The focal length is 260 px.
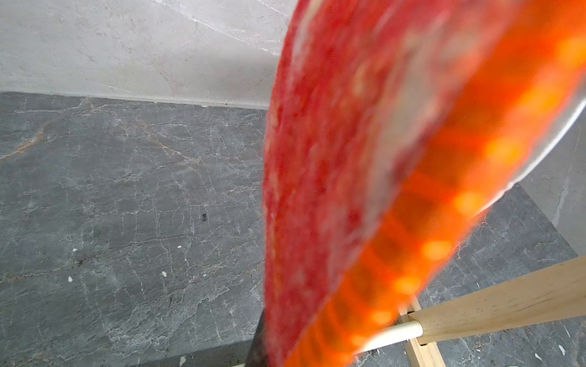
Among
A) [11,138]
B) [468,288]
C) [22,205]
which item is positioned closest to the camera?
[22,205]

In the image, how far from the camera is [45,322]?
0.624ft

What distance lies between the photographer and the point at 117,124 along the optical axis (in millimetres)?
306

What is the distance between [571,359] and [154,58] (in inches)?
24.66

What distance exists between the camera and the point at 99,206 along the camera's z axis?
0.248 m

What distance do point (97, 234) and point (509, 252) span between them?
1.755ft

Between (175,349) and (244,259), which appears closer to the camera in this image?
(175,349)

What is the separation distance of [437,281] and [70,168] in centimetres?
43.6

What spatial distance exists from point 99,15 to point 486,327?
18.04 inches

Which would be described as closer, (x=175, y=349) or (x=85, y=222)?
(x=175, y=349)

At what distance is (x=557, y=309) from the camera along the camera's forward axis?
0.154 meters

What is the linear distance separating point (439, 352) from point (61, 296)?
0.351m

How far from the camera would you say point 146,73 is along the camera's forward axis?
0.339 metres

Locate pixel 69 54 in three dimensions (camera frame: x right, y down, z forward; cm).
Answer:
(-26.9, -14.5, 29.4)

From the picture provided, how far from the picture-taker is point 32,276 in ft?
0.665

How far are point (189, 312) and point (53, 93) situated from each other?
302 millimetres

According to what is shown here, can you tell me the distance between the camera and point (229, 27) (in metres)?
0.329

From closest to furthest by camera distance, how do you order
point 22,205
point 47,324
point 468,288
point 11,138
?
point 47,324, point 22,205, point 11,138, point 468,288

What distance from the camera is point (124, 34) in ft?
0.974

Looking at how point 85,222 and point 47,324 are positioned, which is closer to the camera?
point 47,324

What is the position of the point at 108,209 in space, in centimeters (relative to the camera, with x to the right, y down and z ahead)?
(-18.5, 2.5, 24.9)

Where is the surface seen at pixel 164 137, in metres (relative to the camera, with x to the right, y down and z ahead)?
(-0.163, -0.054, 0.317)

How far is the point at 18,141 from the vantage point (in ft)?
0.845
